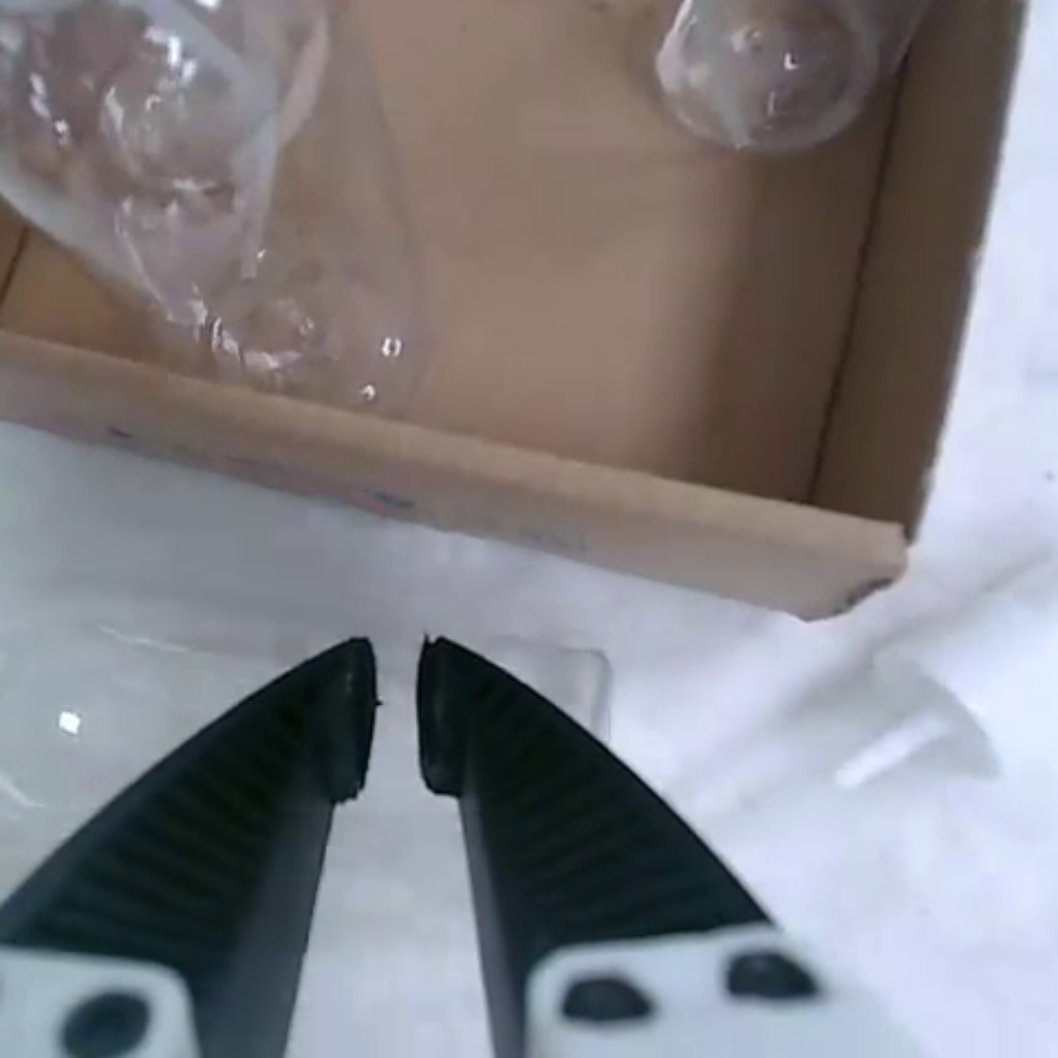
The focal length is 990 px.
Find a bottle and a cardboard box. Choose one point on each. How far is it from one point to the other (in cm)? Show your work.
Bottle: pixel (759, 76), depth ≈ 16.6 cm
Cardboard box: pixel (691, 375), depth ≈ 15.9 cm
Offset across the image ≈ 5.3 cm
Depth offset = 16.6 - 15.9 = 0.7 cm
Distance = sqrt(offset across the image^2 + depth offset^2) = sqrt(5.3^2 + 0.7^2) = 5.3 cm
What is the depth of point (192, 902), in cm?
8.7
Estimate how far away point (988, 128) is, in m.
0.118
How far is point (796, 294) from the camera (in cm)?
15.9
